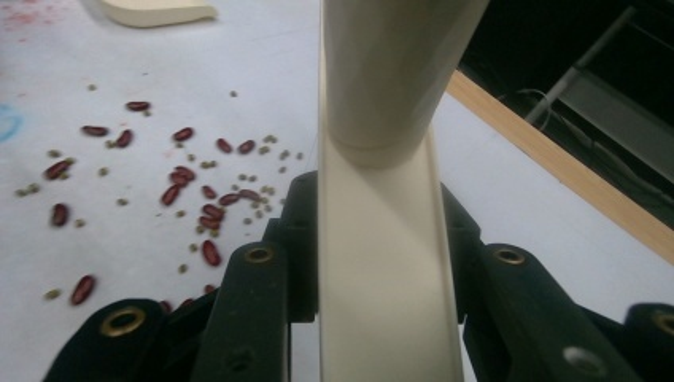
how far is the point at <282, 51> from the point at <390, 228> in real life
Roughly is fine.

13 inches

Which is farther out, the point at <638, 132> or the point at <282, 51>?

The point at <638, 132>

Estimate the depth separation of the point at <180, 218> relative to the point at <83, 335>. Roughly is fine.

7 inches

Would the point at <390, 228> be more than 2.2 inches from the camera in this shot? Yes or no?

Yes

